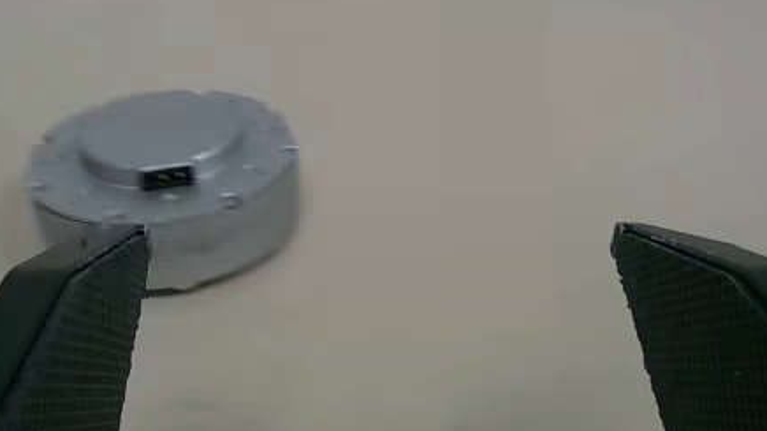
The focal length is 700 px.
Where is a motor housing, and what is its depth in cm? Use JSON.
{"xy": [171, 245], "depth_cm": 20.1}
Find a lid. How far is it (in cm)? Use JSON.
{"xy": [164, 138], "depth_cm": 21.9}
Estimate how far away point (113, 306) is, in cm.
8.4
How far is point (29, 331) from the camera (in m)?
0.065
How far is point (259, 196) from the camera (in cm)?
21.0
